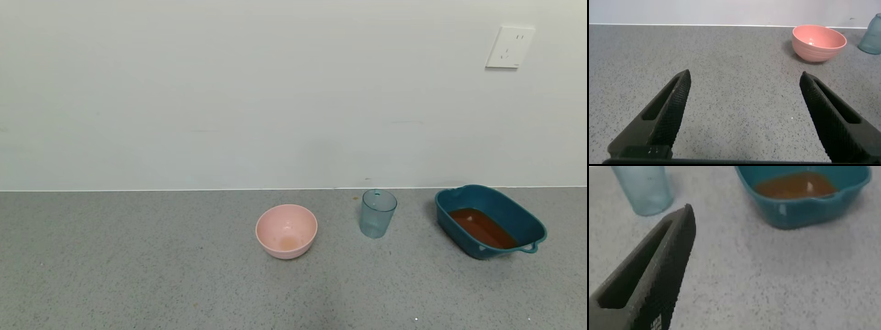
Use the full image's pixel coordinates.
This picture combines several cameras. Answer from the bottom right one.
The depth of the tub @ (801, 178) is 583 millimeters.
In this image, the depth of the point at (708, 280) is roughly 433 millimeters.
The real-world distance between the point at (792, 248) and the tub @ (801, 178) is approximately 193 millimeters.
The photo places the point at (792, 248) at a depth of 458 millimeters.
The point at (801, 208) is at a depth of 427 millimeters.
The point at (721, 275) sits 436 millimeters from the camera.
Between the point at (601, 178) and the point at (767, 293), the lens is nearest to the point at (767, 293).
